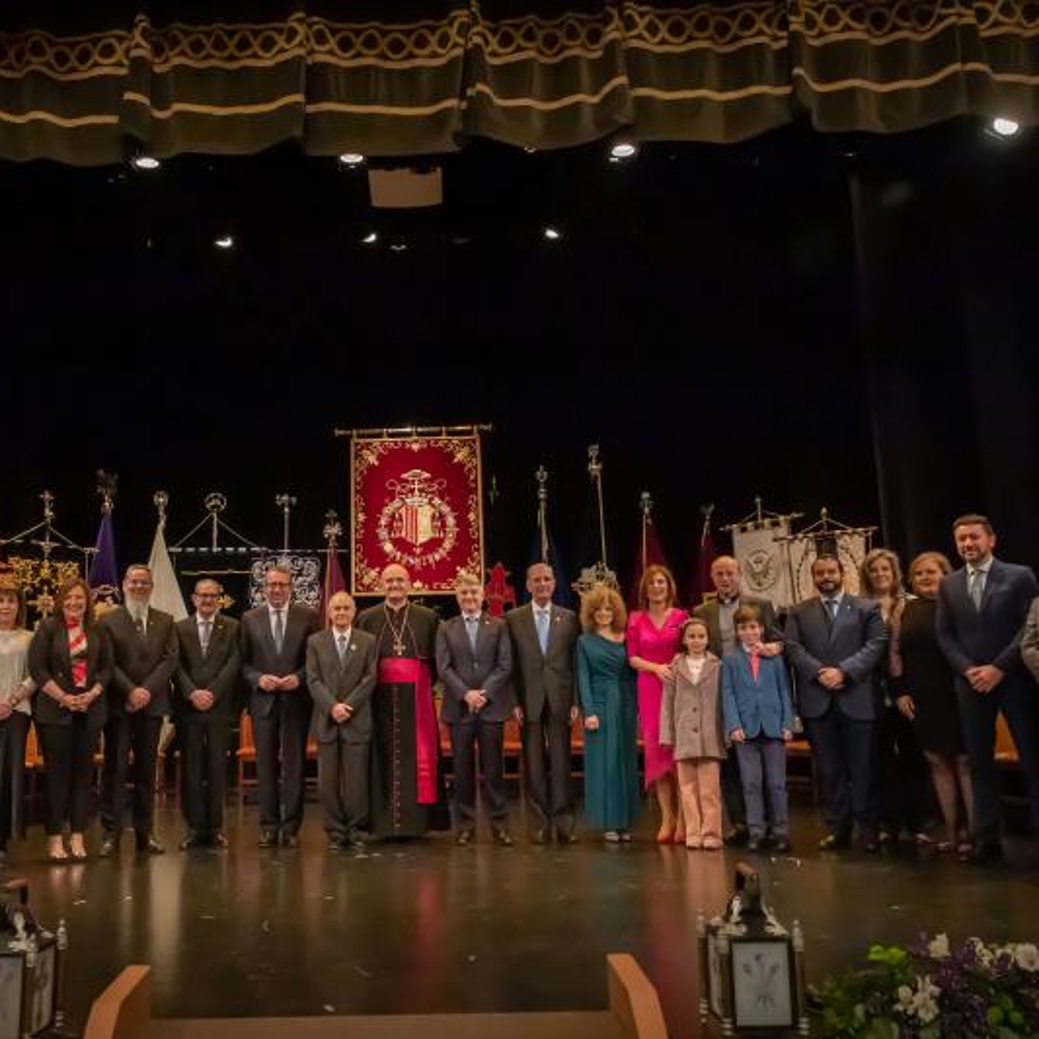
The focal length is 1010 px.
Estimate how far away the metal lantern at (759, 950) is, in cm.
191.4
